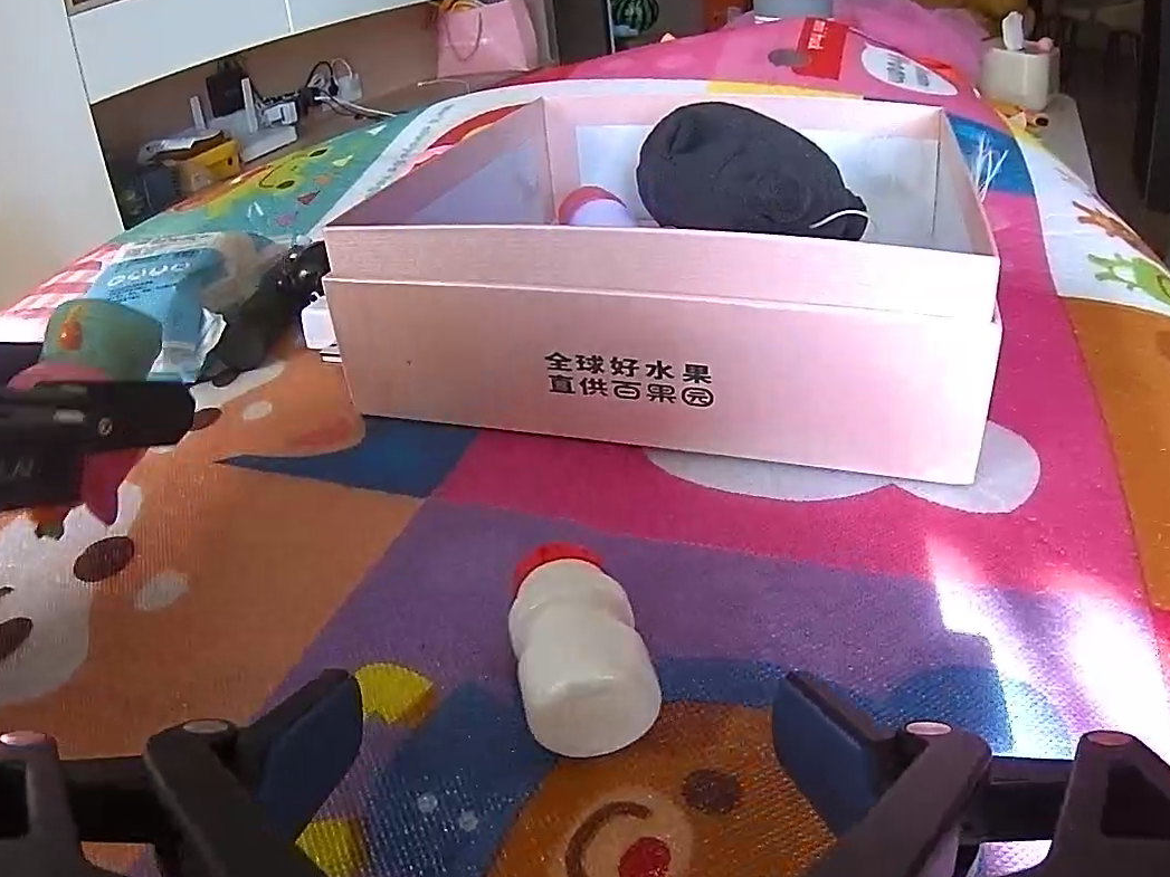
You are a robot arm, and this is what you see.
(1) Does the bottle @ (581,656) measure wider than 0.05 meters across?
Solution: no
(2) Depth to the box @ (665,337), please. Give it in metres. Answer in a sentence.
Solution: The box @ (665,337) lies at roughly 0.220 meters from the camera.
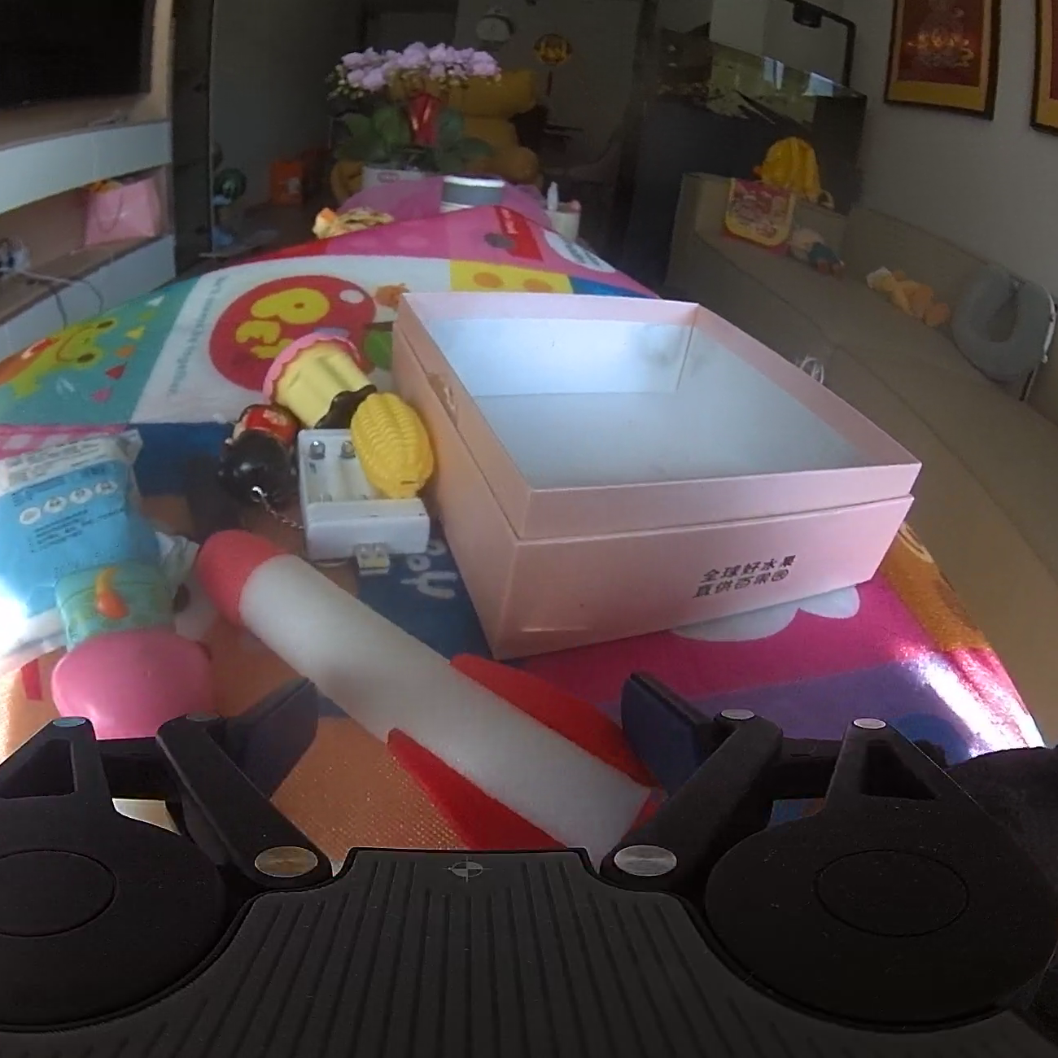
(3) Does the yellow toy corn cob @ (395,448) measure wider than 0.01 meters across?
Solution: yes
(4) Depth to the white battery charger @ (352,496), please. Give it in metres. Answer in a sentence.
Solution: The white battery charger @ (352,496) lies at roughly 0.248 meters from the camera.
